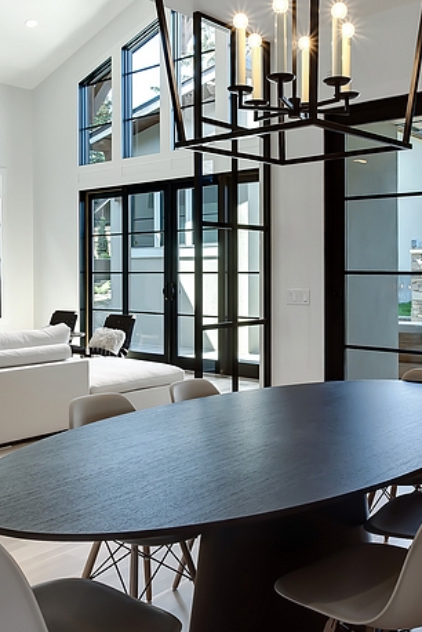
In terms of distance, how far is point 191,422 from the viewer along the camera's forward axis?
7.91ft

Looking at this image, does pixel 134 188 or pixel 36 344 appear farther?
pixel 134 188

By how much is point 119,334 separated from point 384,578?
18.4 feet

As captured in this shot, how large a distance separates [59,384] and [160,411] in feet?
8.62

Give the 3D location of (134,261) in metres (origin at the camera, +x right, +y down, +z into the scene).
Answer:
(-0.89, -0.65, 8.49)

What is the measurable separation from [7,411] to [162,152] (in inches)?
161

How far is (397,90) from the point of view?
15.5 ft

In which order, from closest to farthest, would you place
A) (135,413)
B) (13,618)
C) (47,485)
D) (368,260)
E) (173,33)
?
(13,618) → (47,485) → (135,413) → (368,260) → (173,33)

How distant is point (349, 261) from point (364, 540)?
121 inches

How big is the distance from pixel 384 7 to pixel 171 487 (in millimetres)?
4009

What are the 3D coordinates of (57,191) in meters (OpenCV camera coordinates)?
(-1.99, -1.63, 9.39)

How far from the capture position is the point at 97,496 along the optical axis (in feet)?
5.25

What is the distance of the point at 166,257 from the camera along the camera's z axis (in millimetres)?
8017

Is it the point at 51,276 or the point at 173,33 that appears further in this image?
the point at 51,276

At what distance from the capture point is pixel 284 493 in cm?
161

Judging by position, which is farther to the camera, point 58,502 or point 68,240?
point 68,240

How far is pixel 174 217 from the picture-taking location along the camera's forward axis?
7.93 metres

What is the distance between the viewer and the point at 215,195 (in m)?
5.75

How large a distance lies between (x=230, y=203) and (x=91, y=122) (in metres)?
4.23

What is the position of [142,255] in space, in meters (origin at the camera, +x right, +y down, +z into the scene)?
(-0.78, -0.70, 8.36)

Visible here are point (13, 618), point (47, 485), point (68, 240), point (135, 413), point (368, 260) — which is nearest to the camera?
point (13, 618)

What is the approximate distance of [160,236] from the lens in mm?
8106

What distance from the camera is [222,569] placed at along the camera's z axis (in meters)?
1.99
